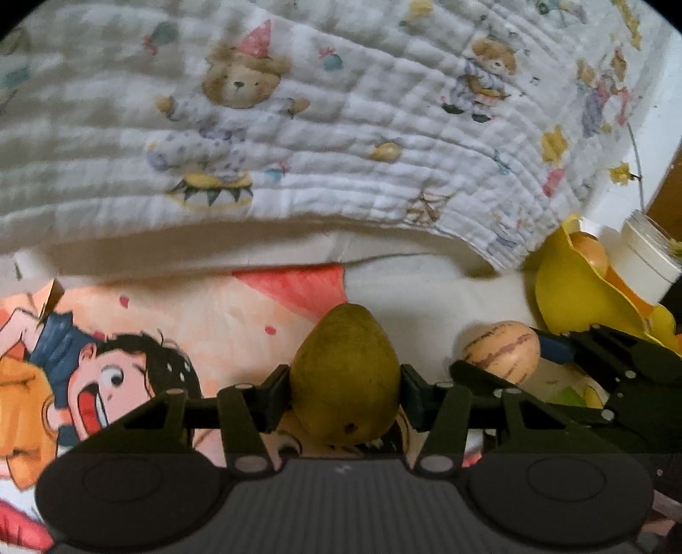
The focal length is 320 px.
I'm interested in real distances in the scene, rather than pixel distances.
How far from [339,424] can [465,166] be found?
0.510ft

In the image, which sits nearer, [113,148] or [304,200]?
[113,148]

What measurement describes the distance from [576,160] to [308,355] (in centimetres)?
23.5

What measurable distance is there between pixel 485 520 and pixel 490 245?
21.2 centimetres

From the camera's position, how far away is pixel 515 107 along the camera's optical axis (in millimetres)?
140

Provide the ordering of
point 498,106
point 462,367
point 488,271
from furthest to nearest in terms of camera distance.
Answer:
point 488,271 > point 462,367 > point 498,106

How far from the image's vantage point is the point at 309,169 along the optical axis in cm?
13.3

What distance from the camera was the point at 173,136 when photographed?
0.087 metres

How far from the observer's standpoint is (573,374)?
0.253m

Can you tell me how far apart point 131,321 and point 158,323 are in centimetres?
1.7

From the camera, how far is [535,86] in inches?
5.15

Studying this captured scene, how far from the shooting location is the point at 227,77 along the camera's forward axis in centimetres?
8.6

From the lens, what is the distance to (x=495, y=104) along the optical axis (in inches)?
5.44

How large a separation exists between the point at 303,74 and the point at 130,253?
0.391ft

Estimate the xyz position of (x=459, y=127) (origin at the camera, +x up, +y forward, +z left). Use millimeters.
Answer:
(91, 145, -62)

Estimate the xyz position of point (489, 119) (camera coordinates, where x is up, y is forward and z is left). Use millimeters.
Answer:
(100, 145, -82)

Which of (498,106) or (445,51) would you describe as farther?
(498,106)

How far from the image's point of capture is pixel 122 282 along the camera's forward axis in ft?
0.525

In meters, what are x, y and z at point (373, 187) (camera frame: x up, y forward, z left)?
(0.055, 0.155, -0.015)

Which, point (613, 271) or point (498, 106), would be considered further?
point (613, 271)

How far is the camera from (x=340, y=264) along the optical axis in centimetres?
23.1

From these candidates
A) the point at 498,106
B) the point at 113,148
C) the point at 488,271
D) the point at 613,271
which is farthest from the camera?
the point at 488,271

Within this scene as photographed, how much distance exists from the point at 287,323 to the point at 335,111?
129 millimetres
